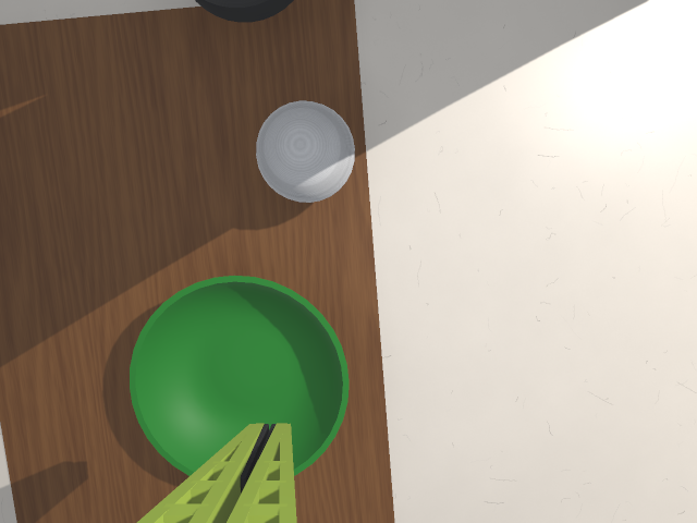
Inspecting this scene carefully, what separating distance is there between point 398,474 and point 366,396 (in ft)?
0.160

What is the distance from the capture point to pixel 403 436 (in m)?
0.234

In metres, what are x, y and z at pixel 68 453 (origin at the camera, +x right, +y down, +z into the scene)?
(-0.155, 0.106, 0.236)

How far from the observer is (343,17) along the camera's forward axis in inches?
8.38

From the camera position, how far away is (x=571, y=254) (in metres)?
0.224

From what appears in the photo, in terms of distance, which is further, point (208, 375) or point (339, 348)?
point (208, 375)

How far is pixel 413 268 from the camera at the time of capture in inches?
8.88

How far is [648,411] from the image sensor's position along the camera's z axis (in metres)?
0.232

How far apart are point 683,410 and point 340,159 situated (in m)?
0.229

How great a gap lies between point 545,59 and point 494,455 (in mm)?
211

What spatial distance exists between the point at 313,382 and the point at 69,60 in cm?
20.6

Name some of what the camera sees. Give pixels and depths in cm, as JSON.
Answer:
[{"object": "ball", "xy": [305, 151], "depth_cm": 17.5}, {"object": "bowl", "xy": [236, 371], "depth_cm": 22.6}]

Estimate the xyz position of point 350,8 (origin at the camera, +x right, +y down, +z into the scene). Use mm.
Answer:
(1, -126, 212)

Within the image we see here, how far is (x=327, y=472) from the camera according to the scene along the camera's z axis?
0.773 feet

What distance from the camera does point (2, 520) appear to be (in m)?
0.241

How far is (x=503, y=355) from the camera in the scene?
230 millimetres

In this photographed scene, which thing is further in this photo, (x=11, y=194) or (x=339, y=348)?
(x=11, y=194)
